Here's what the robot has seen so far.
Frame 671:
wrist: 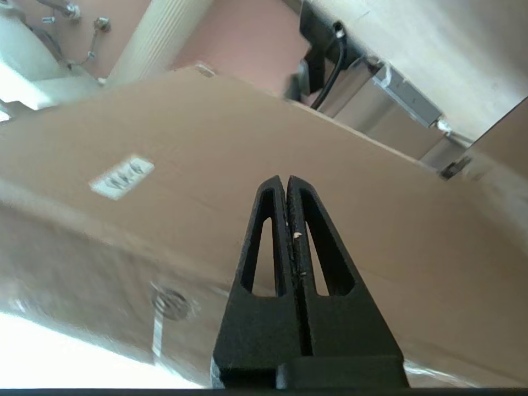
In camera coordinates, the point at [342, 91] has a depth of 1.20 meters.
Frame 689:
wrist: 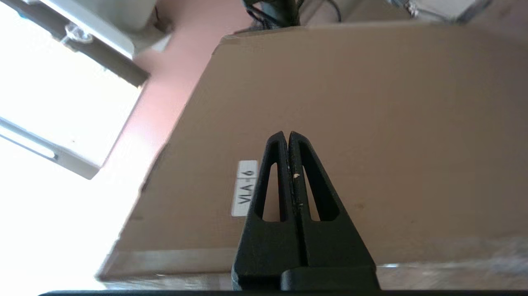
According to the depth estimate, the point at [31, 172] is 1.66 meters from the camera.
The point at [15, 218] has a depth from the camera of 1.79 meters.
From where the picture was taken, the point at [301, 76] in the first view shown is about 1.27 meters away.
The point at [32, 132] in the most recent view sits 1.55 meters from the camera.
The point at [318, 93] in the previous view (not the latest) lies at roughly 1.28 meters from the camera.
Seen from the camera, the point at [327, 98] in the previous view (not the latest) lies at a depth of 1.24 meters.
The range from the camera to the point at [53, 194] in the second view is 1.75 meters.
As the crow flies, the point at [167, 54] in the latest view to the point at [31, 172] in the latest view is 1.22 meters.
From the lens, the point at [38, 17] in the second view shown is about 1.17 meters away.
